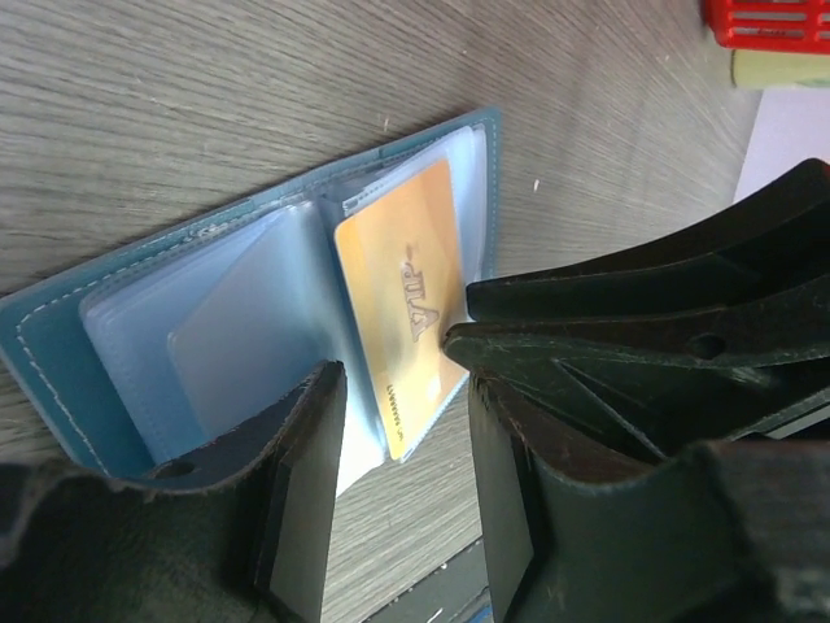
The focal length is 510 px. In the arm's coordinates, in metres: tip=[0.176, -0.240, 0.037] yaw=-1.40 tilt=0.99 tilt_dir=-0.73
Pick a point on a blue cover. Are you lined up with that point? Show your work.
Blue cover: pixel (47, 351)
Spot straight below the gripper: (384, 369)
Gap right in the image ≈ -0.078 m
Gap up in the image ≈ 0.028 m
Image right, in the arm's axes = (cos(yaw), sin(yaw)) = (cos(-1.40), sin(-1.40)) = (0.170, -0.985)
Image up, in the arm's axes = (-sin(yaw), cos(yaw)) = (0.985, 0.170)
Move = gap right * image right + gap up * image up = -0.078 * (0.170, -0.985) + 0.028 * (0.985, 0.170) = (0.014, 0.082) m
Goal = tip + move = (0.176, -0.240) + (0.014, 0.082) = (0.190, -0.158) m
Length of the move = sqrt(0.014^2 + 0.082^2) = 0.083 m
Lined up (within 0.02 m)? 0.083 >= 0.02, so no
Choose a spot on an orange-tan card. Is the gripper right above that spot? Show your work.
Orange-tan card: pixel (398, 243)
Spot straight below the gripper: (384, 369)
Gap right in the image ≈ 0.006 m
Gap up in the image ≈ 0.037 m
Image right, in the arm's axes = (cos(yaw), sin(yaw)) = (cos(-1.40), sin(-1.40)) = (0.170, -0.985)
Image up, in the arm's axes = (-sin(yaw), cos(yaw)) = (0.985, 0.170)
Move = gap right * image right + gap up * image up = 0.006 * (0.170, -0.985) + 0.037 * (0.985, 0.170) = (0.037, 0.000) m
Goal = tip + move = (0.176, -0.240) + (0.037, 0.000) = (0.213, -0.240) m
Length of the move = sqrt(0.037^2 + 0.000^2) = 0.037 m
Lined up (within 0.02 m)? 0.037 >= 0.02, so no
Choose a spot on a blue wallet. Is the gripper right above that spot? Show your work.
Blue wallet: pixel (143, 351)
Spot straight below the gripper: (384, 369)
Gap right in the image ≈ -0.063 m
Gap up in the image ≈ 0.024 m
Image right, in the arm's axes = (cos(yaw), sin(yaw)) = (cos(-1.40), sin(-1.40)) = (0.170, -0.985)
Image up, in the arm's axes = (-sin(yaw), cos(yaw)) = (0.985, 0.170)
Move = gap right * image right + gap up * image up = -0.063 * (0.170, -0.985) + 0.024 * (0.985, 0.170) = (0.013, 0.066) m
Goal = tip + move = (0.176, -0.240) + (0.013, 0.066) = (0.189, -0.174) m
Length of the move = sqrt(0.013^2 + 0.066^2) = 0.067 m
Lined up (within 0.02 m)? 0.067 >= 0.02, so no
